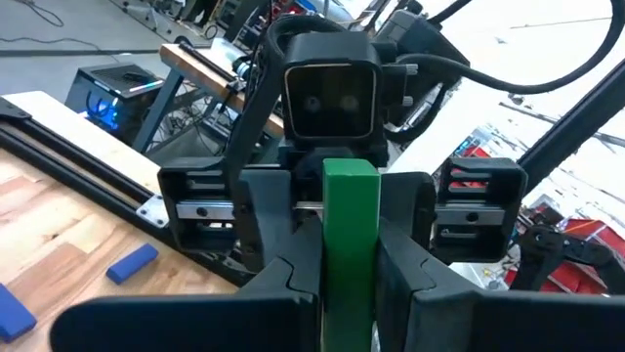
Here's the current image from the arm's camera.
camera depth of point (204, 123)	2474 millimetres
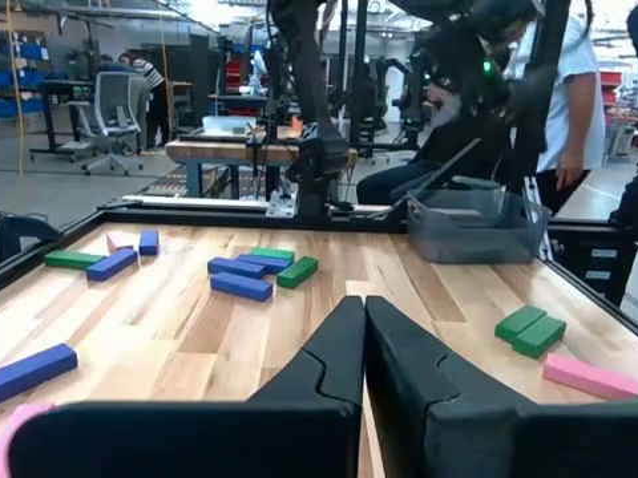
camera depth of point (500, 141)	740 millimetres
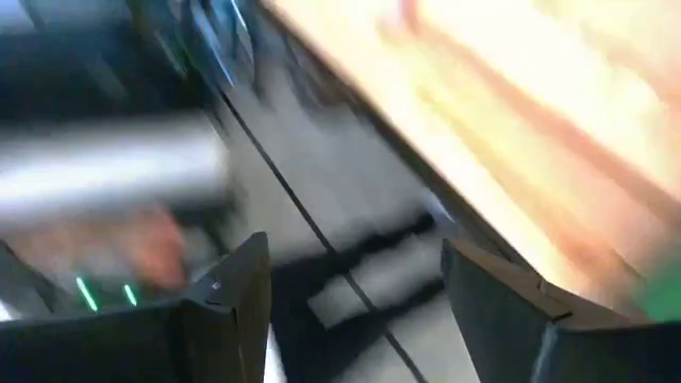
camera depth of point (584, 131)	210 millimetres
